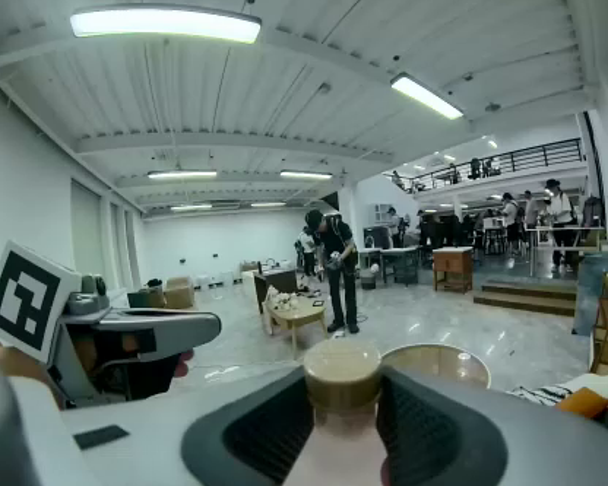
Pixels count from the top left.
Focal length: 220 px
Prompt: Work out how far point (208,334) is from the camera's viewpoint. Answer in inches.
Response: 8 inches

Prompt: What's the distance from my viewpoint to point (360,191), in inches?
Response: 211 inches

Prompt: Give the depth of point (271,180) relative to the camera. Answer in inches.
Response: 200 inches

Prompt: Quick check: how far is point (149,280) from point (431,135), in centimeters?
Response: 678 centimeters

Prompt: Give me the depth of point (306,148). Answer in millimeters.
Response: 3523 millimeters

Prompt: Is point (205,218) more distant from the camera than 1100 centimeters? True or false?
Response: false

